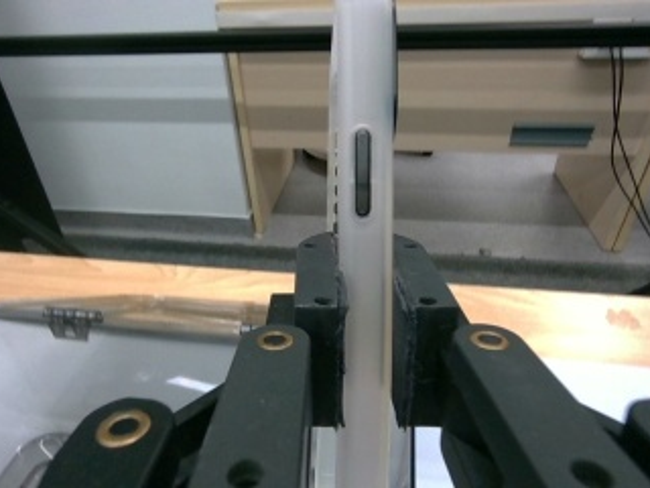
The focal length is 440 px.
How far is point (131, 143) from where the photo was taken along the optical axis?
4.567ft

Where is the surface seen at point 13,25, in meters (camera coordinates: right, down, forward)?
(-0.863, -0.605, 1.201)

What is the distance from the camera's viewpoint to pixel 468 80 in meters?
1.18

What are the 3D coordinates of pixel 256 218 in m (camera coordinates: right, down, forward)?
(-0.236, -0.088, 1.530)

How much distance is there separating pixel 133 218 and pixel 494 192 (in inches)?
54.22

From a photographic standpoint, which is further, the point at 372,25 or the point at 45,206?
the point at 45,206

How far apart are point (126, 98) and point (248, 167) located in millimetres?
412

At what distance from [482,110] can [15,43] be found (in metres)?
1.15

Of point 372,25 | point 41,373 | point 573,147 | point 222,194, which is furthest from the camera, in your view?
point 222,194

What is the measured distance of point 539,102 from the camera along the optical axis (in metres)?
1.19

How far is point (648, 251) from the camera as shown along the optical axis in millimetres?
1420

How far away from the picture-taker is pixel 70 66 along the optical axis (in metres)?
1.27

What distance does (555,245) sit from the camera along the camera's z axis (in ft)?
4.80

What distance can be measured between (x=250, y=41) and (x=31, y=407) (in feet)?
2.69

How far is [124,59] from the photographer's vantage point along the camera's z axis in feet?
4.09

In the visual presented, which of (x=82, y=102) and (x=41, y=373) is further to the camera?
(x=82, y=102)

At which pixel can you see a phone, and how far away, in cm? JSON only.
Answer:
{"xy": [362, 153], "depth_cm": 8.5}

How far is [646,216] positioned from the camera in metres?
1.33
